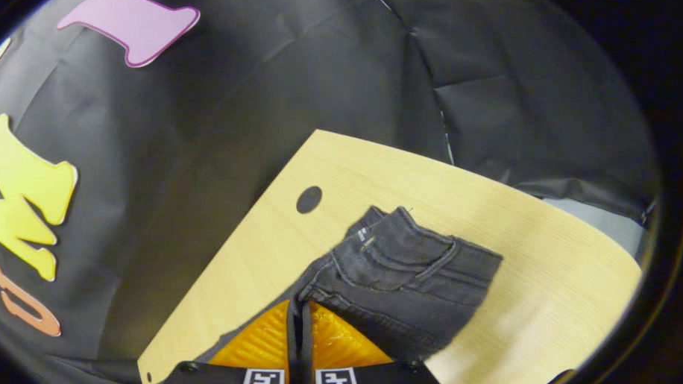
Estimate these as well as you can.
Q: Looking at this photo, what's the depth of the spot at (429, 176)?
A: 28.4 cm
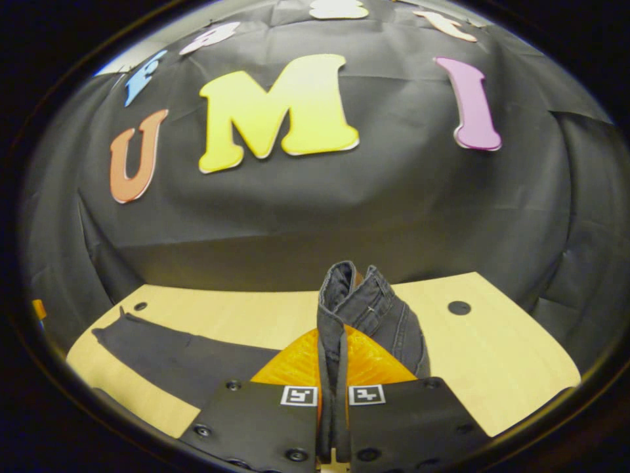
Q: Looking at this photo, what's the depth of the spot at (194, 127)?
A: 52.5 cm
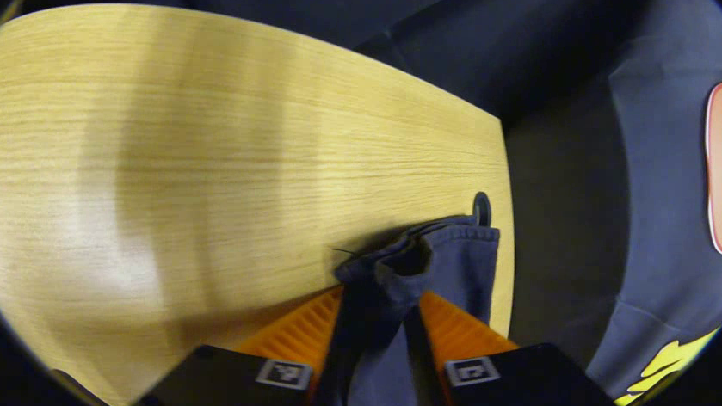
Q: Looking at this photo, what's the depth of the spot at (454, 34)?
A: 39.2 cm
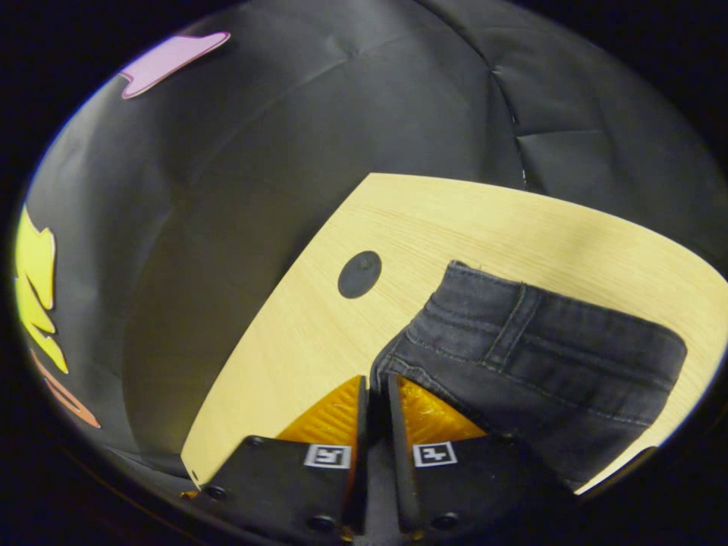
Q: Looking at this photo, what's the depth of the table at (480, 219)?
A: 17.2 cm
